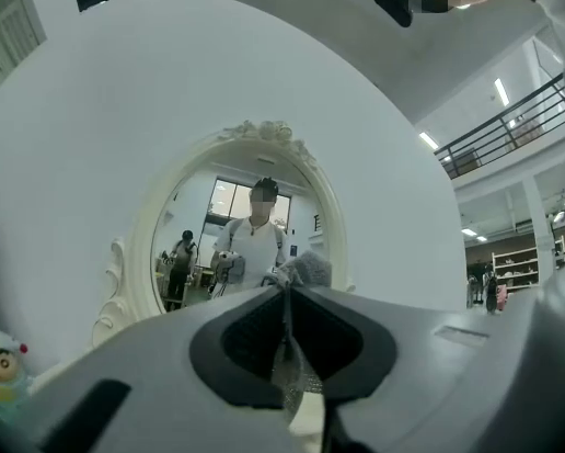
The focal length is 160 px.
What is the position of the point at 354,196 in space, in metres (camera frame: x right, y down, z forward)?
(0.247, -0.098, 0.536)

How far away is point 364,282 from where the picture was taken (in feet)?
1.609

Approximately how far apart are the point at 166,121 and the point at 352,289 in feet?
2.319

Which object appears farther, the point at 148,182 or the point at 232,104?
the point at 232,104

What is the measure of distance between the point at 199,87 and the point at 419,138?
161.7 centimetres

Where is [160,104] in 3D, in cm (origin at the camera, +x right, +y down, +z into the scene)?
(-37.2, -35.6, 34.8)

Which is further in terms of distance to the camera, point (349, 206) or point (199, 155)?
point (349, 206)

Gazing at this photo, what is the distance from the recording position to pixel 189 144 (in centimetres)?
36.2

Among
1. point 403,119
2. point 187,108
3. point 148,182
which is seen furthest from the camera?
point 403,119

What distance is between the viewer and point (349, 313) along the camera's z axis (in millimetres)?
74

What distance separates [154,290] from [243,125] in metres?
0.472

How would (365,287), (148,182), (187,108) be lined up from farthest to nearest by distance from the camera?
1. (365,287)
2. (187,108)
3. (148,182)

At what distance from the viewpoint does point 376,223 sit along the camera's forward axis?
0.557 metres

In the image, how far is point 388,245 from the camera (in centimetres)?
56.4

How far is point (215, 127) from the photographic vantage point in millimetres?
397

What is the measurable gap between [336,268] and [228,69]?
794 millimetres

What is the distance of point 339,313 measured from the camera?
0.075m

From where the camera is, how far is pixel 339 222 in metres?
0.463

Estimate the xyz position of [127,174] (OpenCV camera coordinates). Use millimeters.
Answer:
(-377, -114, 300)

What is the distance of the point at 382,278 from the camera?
52.5cm

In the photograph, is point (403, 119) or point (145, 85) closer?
point (145, 85)

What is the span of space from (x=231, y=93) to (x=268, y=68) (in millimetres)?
278

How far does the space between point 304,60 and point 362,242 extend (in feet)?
3.246
